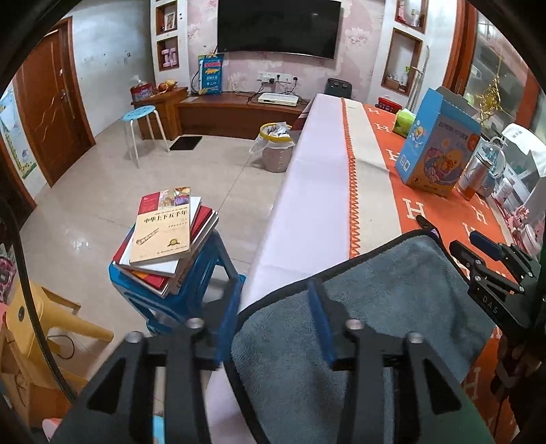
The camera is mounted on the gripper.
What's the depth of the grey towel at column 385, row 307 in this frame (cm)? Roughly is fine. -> Around 17cm.
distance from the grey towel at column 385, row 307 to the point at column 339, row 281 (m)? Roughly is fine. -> They're about 0.05m apart.
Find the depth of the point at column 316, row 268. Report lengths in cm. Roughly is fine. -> Looks like 20cm.
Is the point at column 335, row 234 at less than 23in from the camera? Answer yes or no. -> Yes
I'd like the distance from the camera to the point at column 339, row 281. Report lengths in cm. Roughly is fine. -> 19cm from the camera.
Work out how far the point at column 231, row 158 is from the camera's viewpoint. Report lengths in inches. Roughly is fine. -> Its depth is about 64in.
